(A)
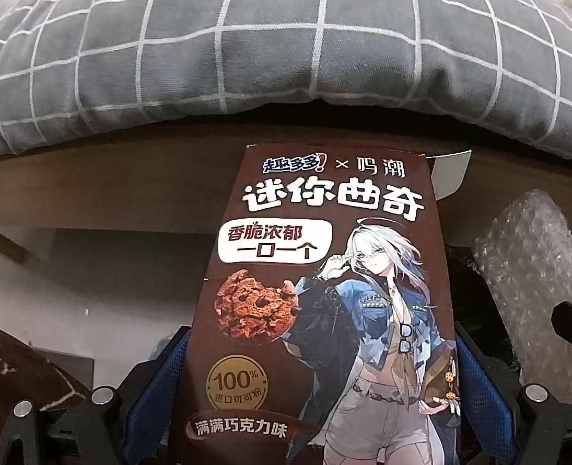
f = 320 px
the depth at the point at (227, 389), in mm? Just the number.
86
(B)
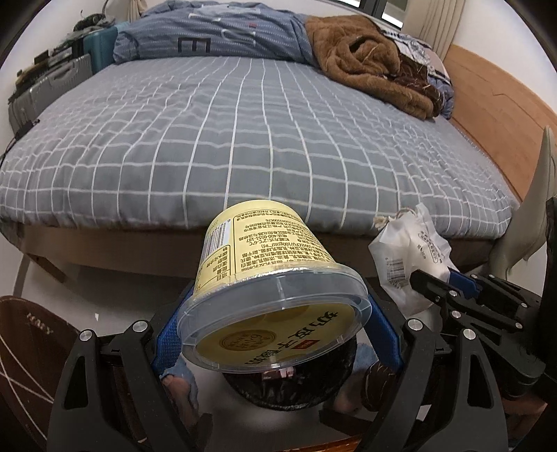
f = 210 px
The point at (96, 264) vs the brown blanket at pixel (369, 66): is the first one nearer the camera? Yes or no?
yes
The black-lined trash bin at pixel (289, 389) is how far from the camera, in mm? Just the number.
369
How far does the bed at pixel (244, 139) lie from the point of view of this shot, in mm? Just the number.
264
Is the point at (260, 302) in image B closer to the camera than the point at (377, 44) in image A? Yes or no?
yes
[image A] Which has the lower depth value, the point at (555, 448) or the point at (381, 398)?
point at (555, 448)
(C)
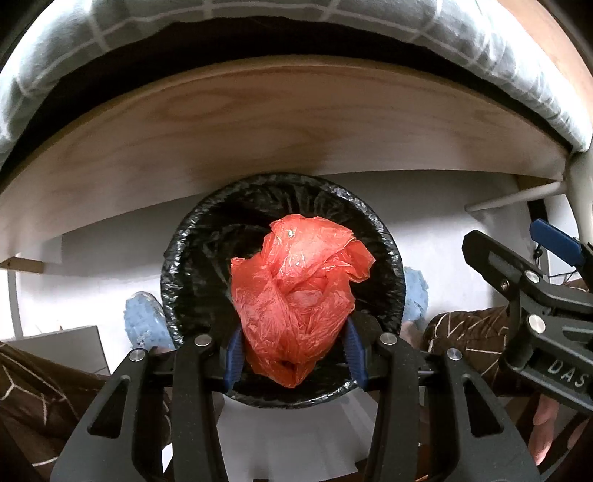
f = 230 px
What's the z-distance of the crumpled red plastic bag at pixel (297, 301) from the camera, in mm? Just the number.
94
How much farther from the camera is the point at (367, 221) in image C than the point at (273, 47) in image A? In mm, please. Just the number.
121
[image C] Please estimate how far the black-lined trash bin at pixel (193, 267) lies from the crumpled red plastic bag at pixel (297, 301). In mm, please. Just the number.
195
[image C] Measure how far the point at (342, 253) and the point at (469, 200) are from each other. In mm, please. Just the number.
742
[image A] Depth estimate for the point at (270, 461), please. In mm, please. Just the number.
71
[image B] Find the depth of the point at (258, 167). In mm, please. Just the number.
244
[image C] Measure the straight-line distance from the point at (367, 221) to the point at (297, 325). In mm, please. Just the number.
196
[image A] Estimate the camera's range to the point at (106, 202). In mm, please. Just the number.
307
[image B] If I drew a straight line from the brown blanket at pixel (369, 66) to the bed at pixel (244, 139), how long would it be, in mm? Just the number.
787
